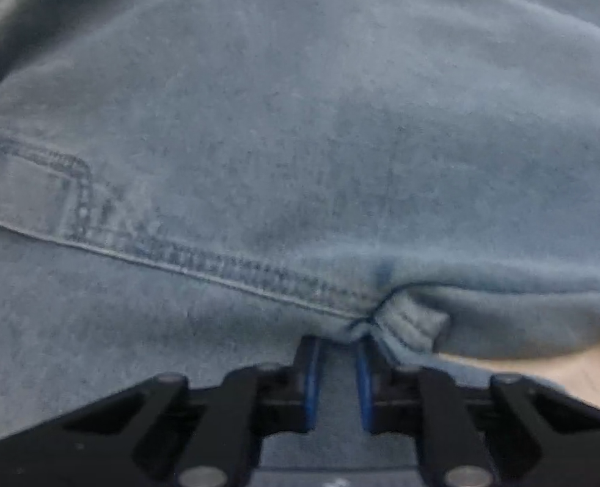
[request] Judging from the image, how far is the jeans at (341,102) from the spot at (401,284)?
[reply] Looks like 7.7 cm.
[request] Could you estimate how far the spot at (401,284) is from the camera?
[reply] Roughly 13.4 cm from the viewpoint.
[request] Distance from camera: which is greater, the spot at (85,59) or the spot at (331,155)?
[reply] The spot at (85,59) is further away.
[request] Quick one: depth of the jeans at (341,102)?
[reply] Roughly 17.0 cm.
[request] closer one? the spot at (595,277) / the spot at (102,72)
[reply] The spot at (595,277) is in front.
